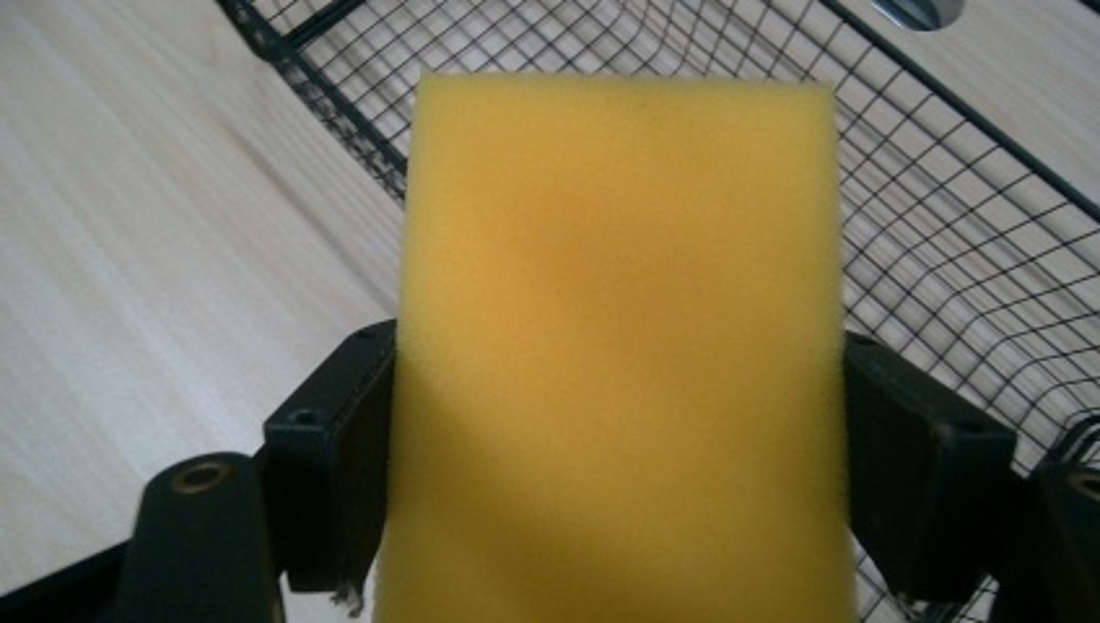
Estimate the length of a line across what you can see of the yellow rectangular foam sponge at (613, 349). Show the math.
Real size ≈ 6.5 cm
Edge pixels: (398, 349), (839, 349)
Size in the image = 839 - 398 = 441 px
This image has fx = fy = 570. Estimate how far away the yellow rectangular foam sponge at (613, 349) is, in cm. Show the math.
Distance = focal length × real size / size in the image = 570 × 6.5 / 441 = 8.4 cm
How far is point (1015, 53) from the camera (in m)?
0.27
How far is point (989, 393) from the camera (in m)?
0.23
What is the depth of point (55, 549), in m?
0.21
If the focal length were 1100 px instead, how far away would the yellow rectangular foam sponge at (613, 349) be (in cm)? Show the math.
Distance = focal length × real size / size in the image = 1100 × 6.5 / 441 = 16.2 cm
